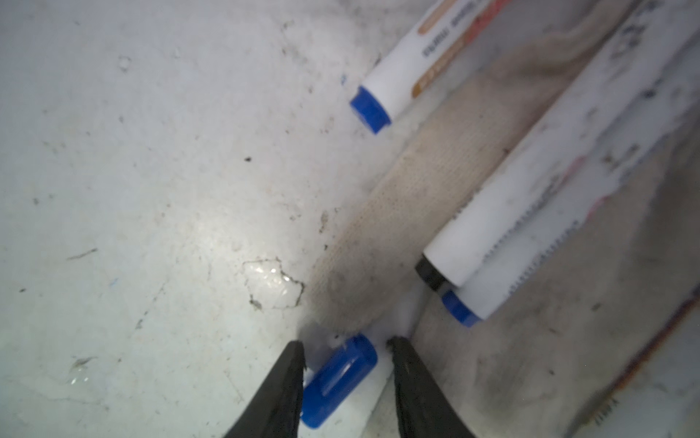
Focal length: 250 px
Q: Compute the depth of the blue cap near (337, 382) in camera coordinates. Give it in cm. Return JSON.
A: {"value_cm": 8.9}
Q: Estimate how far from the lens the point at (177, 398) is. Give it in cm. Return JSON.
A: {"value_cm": 10.5}
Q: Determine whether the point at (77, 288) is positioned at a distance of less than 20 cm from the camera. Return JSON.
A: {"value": true}
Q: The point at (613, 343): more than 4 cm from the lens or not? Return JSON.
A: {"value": true}
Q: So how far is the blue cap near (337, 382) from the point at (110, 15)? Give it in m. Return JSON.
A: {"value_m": 0.134}
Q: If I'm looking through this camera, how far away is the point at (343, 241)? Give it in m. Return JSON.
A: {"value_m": 0.081}
